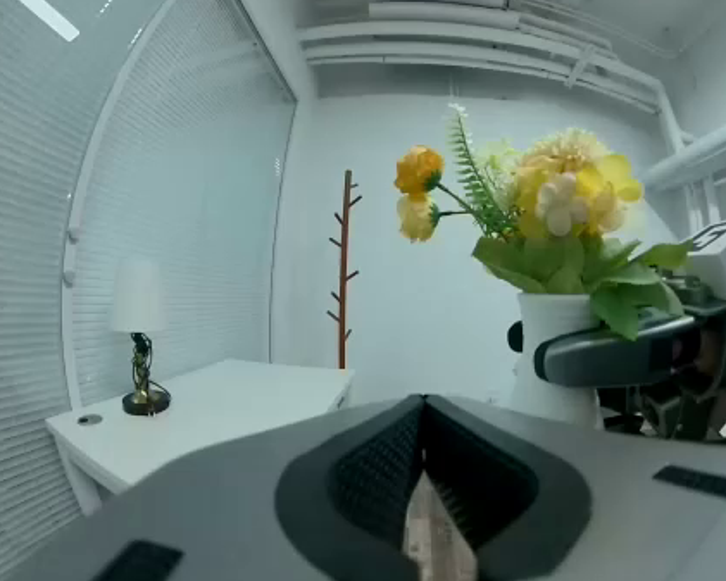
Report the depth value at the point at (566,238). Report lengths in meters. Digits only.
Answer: 0.121
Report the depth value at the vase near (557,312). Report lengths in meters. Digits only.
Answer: 0.123
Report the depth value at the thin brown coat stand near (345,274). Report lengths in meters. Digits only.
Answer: 1.371
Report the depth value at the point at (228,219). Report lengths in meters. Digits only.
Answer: 1.176
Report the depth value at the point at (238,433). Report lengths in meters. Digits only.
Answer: 0.564
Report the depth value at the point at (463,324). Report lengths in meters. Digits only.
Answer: 1.590
